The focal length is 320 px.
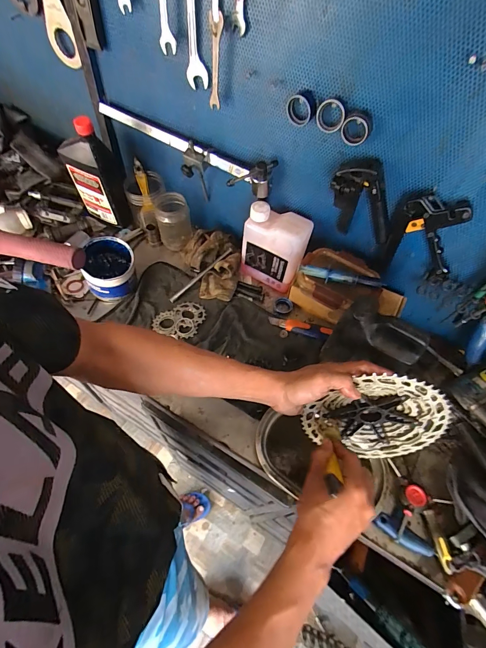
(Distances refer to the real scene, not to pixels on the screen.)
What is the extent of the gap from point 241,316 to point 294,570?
44.0 cm

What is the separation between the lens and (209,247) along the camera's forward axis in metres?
0.695

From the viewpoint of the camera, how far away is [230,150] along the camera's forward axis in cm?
59.2

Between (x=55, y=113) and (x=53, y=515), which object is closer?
(x=53, y=515)

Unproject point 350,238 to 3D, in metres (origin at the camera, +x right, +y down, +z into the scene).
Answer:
(0.201, -0.161, 0.594)

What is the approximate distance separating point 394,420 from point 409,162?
37.7 centimetres

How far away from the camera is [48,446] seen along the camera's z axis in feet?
0.769

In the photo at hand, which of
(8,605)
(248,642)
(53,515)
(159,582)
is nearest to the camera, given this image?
(8,605)

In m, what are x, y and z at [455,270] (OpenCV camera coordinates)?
(0.363, -0.092, 0.539)

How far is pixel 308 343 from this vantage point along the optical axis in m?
0.644

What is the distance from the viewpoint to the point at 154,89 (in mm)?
584

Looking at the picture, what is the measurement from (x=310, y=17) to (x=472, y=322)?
544 millimetres

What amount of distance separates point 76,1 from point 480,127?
25.08 inches

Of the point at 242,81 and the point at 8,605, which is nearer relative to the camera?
the point at 8,605

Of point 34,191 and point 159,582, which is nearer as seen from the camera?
point 159,582

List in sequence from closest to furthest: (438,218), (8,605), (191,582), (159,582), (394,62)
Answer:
(8,605)
(159,582)
(394,62)
(438,218)
(191,582)

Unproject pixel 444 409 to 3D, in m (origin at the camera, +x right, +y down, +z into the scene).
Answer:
(0.269, 0.113, 0.421)

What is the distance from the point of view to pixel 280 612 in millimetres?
311

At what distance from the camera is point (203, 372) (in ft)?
1.352

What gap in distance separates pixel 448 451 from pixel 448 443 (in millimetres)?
15

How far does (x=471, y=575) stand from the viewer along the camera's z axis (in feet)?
1.406

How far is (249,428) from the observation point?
55.7 cm

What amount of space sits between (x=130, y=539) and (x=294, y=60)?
0.623m
